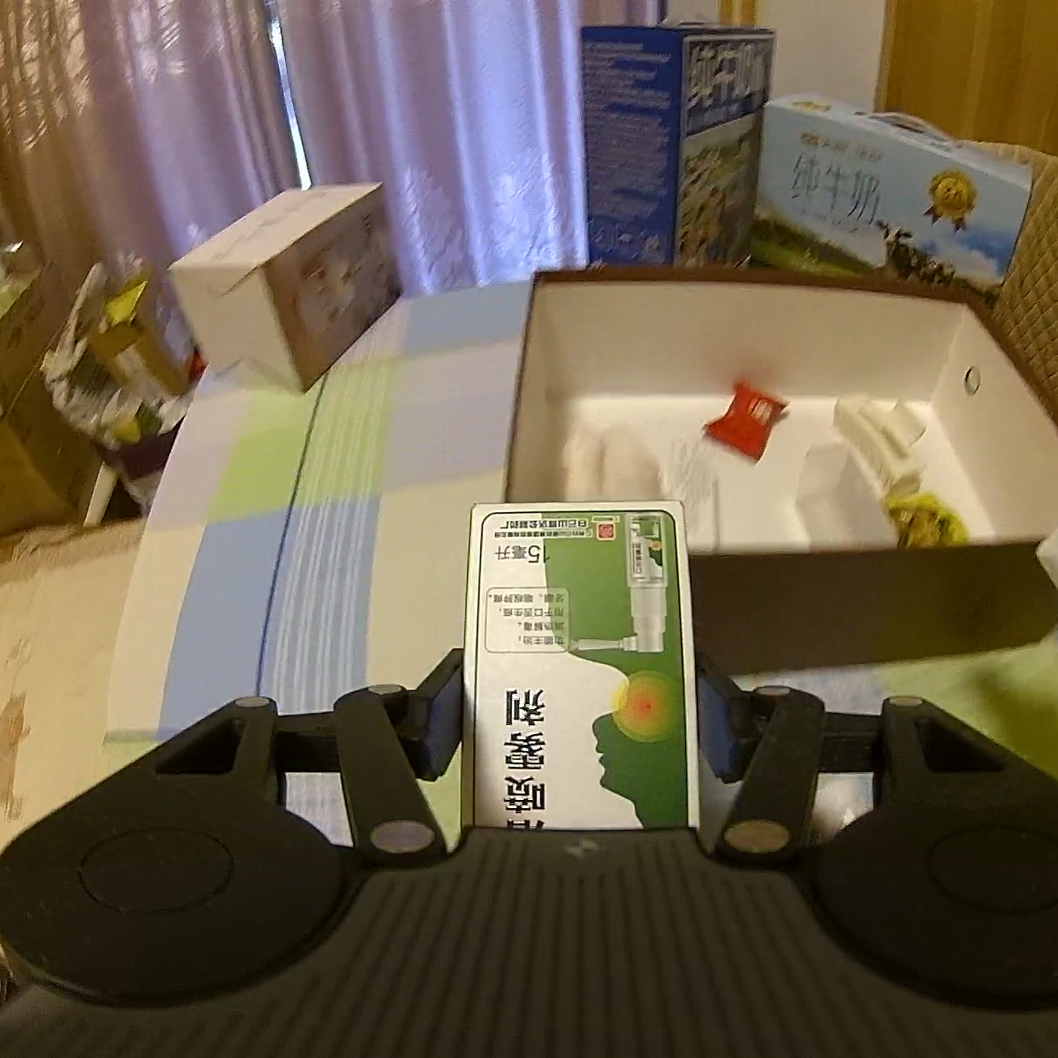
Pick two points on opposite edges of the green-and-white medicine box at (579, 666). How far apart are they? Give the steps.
Physical size ~ 5.2 cm
Opposite edges: (464, 668), (693, 665)
Apparent size = sqrt((693 - 464)**2 + (668 - 665)**2) = 229 px
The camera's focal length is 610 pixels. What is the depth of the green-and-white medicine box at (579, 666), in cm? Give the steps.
Depth = focal length * physical size / apparent size = 610 * 5.2 / 229 = 13.9 cm
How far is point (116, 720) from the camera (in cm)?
29.6
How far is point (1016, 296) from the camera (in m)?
0.660
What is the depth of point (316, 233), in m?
0.451
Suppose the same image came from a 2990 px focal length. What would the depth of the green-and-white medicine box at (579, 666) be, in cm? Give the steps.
Depth = focal length * physical size / apparent size = 2990 * 5.2 / 229 = 67.9 cm
